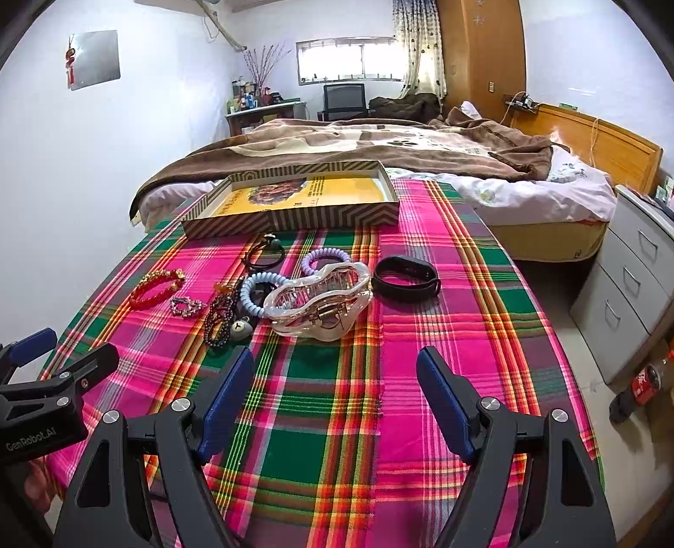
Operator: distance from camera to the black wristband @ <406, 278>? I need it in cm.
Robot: 26.6 centimeters
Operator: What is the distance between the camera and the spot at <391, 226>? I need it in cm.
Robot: 35.2 centimeters
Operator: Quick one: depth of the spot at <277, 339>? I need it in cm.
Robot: 21.2 centimeters
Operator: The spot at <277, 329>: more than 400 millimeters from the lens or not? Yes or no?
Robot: no
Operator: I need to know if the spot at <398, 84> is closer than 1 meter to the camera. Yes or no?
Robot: no
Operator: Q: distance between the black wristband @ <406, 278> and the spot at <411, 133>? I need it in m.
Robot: 1.474 meters
